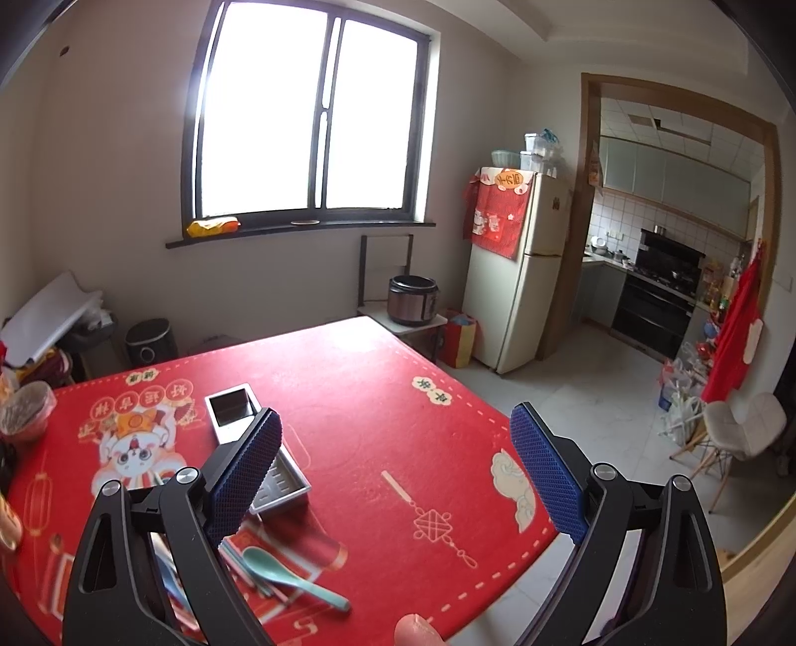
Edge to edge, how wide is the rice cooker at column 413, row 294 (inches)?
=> 10.0 inches
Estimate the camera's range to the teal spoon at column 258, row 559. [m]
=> 0.279 metres
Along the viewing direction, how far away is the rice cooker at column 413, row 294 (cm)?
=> 154.1 centimetres
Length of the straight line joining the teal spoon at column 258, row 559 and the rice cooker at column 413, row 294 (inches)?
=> 54.0 inches
